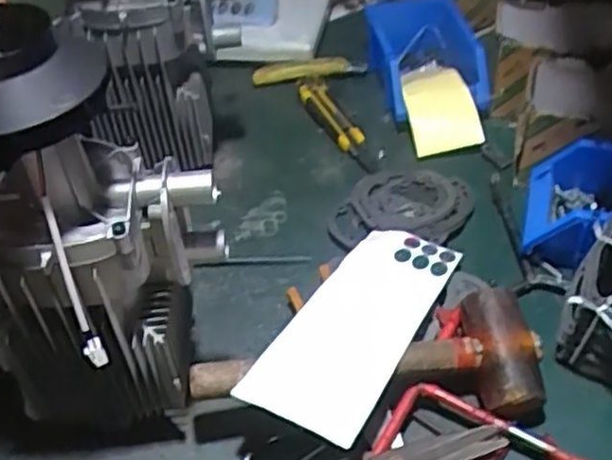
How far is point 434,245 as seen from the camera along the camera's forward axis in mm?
681

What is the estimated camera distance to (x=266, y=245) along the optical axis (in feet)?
2.41

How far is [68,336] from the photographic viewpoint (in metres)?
0.49

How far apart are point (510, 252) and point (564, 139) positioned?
0.12 metres

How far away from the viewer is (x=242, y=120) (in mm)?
856

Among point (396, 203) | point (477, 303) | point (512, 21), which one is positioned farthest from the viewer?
point (512, 21)

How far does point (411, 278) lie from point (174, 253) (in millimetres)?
250

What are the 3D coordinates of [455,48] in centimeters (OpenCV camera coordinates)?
(19.4, -23.5, 91.9)

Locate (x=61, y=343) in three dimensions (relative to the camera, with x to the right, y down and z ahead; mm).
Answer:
(-171, 79, 497)

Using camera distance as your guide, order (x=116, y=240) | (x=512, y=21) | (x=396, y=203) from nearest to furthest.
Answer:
(x=116, y=240), (x=396, y=203), (x=512, y=21)

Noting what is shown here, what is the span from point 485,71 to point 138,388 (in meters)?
0.53

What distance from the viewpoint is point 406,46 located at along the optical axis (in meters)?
0.91

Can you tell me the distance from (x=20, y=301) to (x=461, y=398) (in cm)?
33.8

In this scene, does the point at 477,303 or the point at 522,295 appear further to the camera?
the point at 522,295

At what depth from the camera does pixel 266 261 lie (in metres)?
0.72

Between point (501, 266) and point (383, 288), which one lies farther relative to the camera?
point (501, 266)

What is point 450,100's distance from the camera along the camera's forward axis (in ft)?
2.68

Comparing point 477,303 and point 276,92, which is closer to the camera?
point 477,303

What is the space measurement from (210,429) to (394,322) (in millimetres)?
179

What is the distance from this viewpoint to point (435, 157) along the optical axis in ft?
2.60

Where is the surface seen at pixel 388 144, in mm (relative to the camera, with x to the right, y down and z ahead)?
(98, -100, 834)

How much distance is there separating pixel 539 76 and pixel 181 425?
52.1cm

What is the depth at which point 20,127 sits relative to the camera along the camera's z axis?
384 mm
